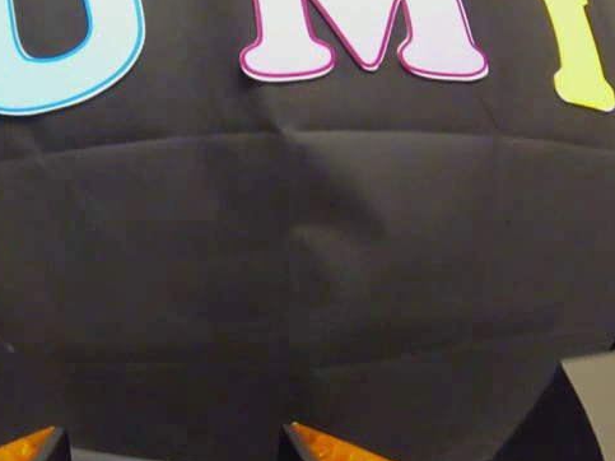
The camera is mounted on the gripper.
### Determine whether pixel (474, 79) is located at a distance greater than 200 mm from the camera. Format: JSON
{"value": true}

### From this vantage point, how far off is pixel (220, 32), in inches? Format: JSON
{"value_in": 17.5}

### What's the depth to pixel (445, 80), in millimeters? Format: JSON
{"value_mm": 514}

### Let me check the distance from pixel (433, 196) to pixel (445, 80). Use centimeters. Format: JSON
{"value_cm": 18.1}

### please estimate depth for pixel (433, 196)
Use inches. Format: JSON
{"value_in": 22.1}

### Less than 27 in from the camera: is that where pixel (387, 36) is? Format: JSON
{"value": true}

